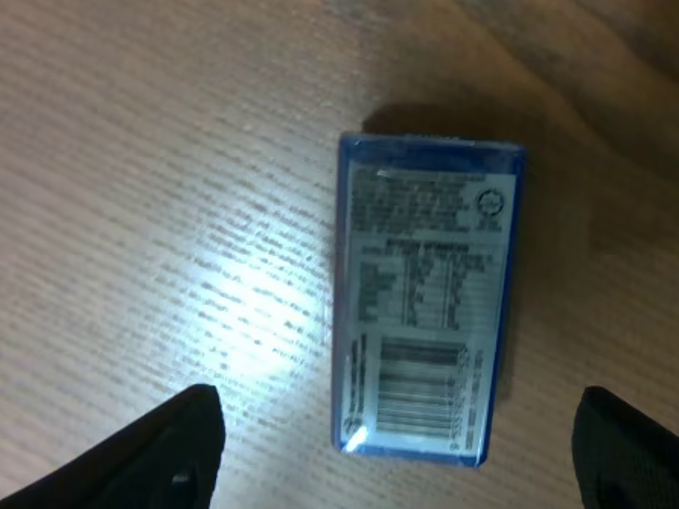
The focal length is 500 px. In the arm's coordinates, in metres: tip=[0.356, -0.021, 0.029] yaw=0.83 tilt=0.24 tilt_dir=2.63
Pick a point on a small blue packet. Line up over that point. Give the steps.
Small blue packet: pixel (427, 297)
Going straight down, the gripper lands at: (393, 363)
Error right in the image ≈ 0.007 m
Error up in the image ≈ 0.016 m
Image right, in the arm's axes = (cos(yaw), sin(yaw)) = (cos(0.83), sin(0.83)) = (0.675, 0.738)
Image up, in the arm's axes = (-sin(yaw), cos(yaw)) = (-0.738, 0.675)
Move = error right · image right + error up · image up = 0.007 · (0.675, 0.738) + 0.016 · (-0.738, 0.675) = (-0.007, 0.016) m
Goal = tip + move = (0.356, -0.021) + (-0.007, 0.016) = (0.349, -0.005) m
Length of the move = √((-0.007)² + 0.016²) = 0.017 m
Already lined up (within 0.02 m)? 0.017 < 0.02, so yes
